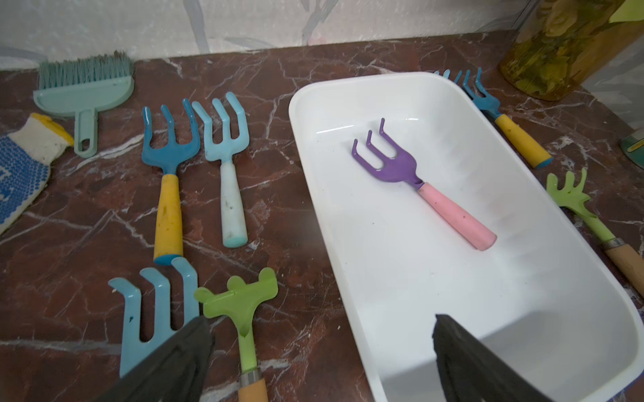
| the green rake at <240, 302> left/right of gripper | left |
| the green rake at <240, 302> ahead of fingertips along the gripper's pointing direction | 3.6 inches |
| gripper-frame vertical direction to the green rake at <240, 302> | down |
